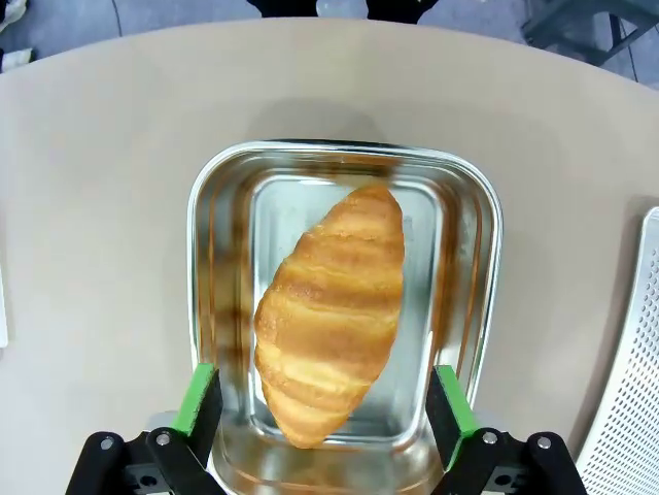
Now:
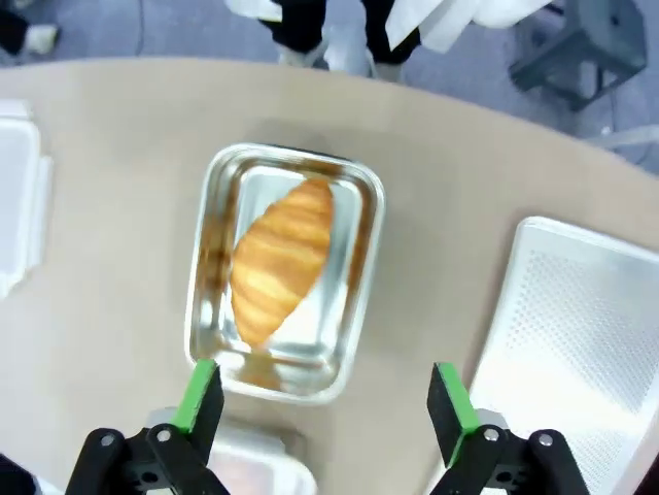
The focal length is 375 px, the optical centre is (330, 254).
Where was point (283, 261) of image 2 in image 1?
[339, 332]
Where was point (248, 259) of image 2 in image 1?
[280, 335]
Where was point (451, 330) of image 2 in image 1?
[565, 370]
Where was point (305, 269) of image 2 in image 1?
[374, 339]
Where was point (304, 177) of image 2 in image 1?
[351, 186]
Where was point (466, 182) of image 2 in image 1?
[580, 166]
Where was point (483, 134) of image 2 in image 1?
[591, 96]
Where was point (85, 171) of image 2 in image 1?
[35, 216]
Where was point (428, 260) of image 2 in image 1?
[539, 284]
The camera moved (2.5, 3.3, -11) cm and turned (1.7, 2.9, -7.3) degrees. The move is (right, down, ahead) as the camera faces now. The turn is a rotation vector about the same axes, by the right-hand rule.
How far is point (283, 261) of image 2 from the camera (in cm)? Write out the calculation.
Match in image 1: (339, 332)
Lens distortion: small
Without the rotation = (339, 332) rotated by (-1.7, -2.9, 7.3) degrees = (309, 343)
Parallax in y = 343 - 261 = 82 px
Pixels from centre = 343 - 254 = 89 px
Depth = (focal length × move down - pixels from centre × move ahead) / parallax = (375 × 3.3 - 89 × (-11)) / 82 = (1237.5 - (-979)) / 82 = 2216.5 / 82 = 27.0 cm
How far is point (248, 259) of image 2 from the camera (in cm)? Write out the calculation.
Match in image 1: (280, 335)
Lens distortion: small
Without the rotation = (280, 335) rotated by (-1.7, -2.9, 7.3) degrees = (249, 339)
Parallax in y = 339 - 259 = 80 px
Pixels from centre = 339 - 254 = 85 px
Depth = (focal length × move down - pixels from centre × move ahead) / parallax = (375 × 3.3 - 85 × (-11)) / 80 = (1237.5 - (-935)) / 80 = 2172.5 / 80 = 27.2 cm
